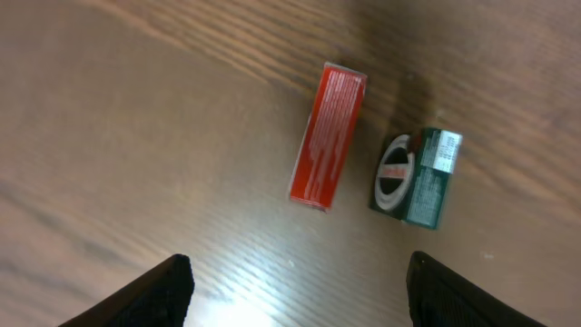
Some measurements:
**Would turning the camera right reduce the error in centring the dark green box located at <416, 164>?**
yes

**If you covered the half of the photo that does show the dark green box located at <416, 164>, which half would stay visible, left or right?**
left

